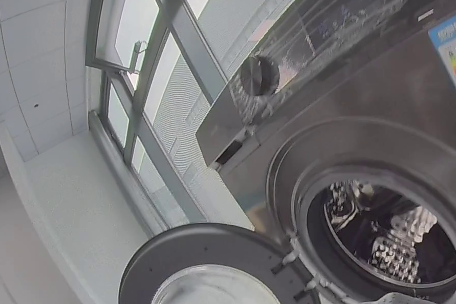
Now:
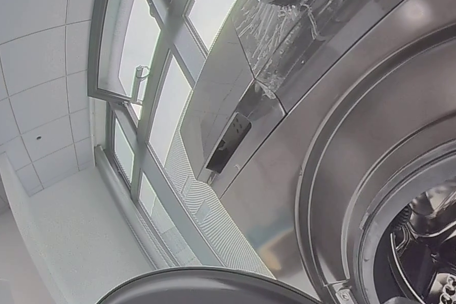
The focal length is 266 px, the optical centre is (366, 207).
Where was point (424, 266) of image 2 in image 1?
[361, 229]
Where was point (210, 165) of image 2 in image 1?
[218, 160]
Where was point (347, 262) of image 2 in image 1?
[295, 222]
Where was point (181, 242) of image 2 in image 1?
[171, 201]
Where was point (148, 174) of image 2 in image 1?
[142, 139]
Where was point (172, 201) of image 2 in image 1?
[164, 165]
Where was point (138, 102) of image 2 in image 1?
[135, 72]
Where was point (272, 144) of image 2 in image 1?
[254, 156]
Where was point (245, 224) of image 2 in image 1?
[238, 197]
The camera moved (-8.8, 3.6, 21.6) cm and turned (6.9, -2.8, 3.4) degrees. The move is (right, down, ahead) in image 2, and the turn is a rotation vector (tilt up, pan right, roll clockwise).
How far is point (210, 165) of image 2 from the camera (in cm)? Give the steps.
Same point in image 1: (218, 160)
Lens distortion: too large to triangulate
Depth by eye ≈ 30.3 cm
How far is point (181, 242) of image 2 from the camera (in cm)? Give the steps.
Same point in image 1: (171, 201)
Lens distortion: too large to triangulate
Depth by eye ≈ 259.1 cm
